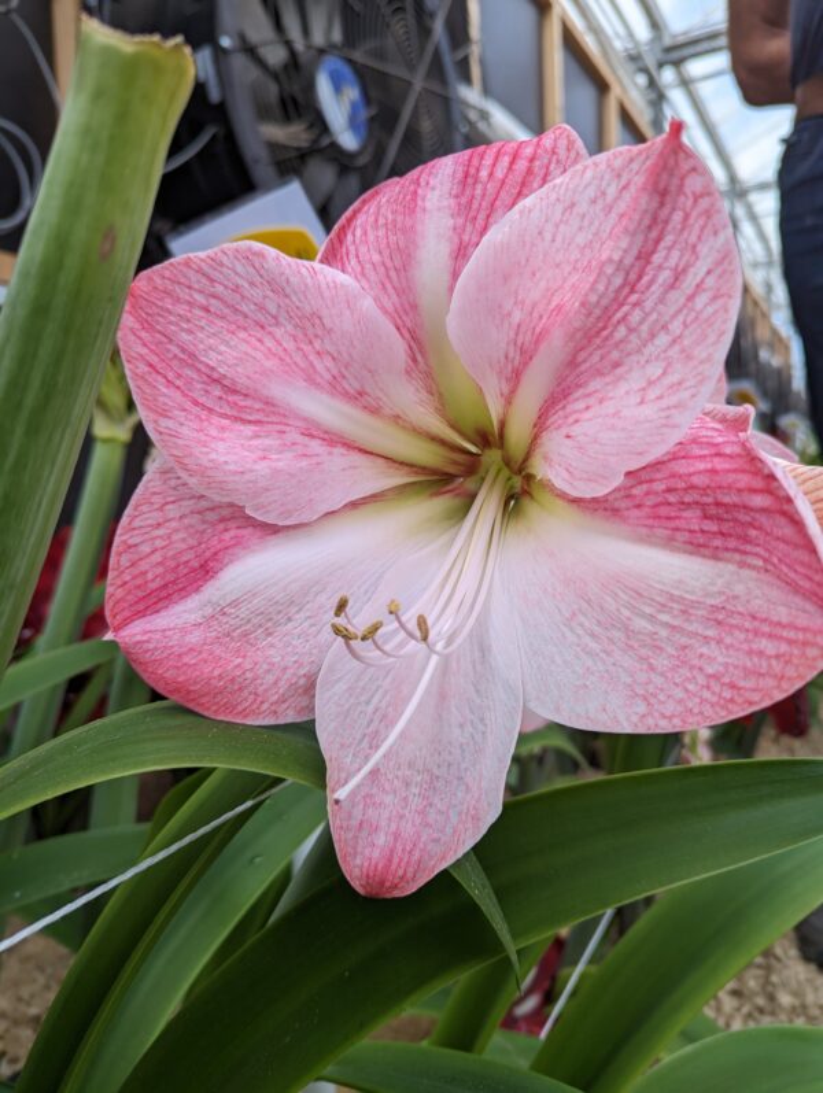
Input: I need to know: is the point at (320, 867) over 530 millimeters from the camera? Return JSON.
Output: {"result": false}
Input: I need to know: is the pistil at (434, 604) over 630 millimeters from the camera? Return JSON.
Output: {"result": false}
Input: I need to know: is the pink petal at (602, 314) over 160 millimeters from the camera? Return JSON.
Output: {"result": true}
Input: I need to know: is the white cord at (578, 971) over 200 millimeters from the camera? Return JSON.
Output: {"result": true}
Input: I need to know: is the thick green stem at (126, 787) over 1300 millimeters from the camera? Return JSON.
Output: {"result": false}
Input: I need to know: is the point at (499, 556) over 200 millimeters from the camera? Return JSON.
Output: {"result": true}
